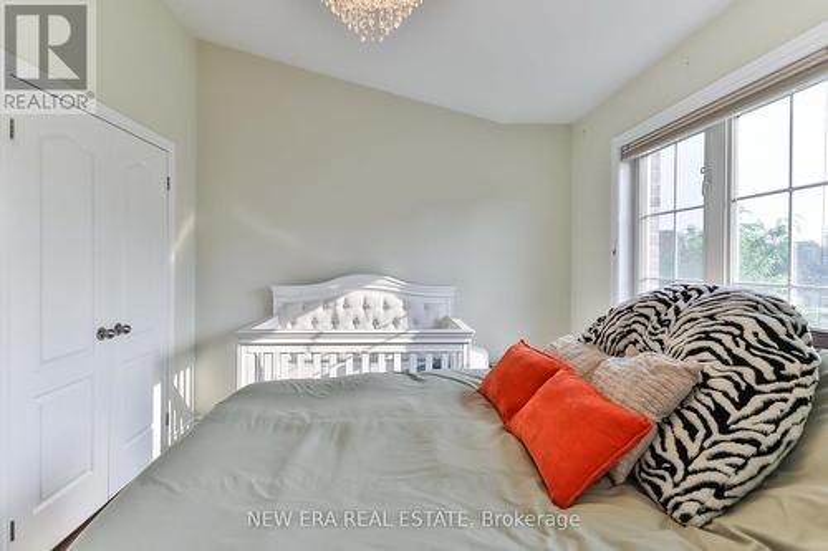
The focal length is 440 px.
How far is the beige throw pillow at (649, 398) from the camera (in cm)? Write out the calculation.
Opposite edges: (697, 363), (611, 479)
Real size ≈ 35.4 cm
Apparent size = √((697 - 611)² + (479 - 363)²) = 144 px
Depth = focal length · real size / apparent size = 440 · 35.4 / 144 = 108.2 cm
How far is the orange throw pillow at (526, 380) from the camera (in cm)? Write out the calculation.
Opposite edges: (502, 421), (565, 364)
Real size ≈ 29.9 cm
Apparent size = √((565 - 502)² + (421 - 364)²) = 85 px
Depth = focal length · real size / apparent size = 440 · 29.9 / 85 = 154.8 cm
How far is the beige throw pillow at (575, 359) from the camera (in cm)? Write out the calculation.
Opposite edges: (549, 343), (593, 372)
Real size ≈ 18.2 cm
Apparent size = √((593 - 549)² + (372 - 343)²) = 53 px
Depth = focal length · real size / apparent size = 440 · 18.2 / 53 = 151.1 cm
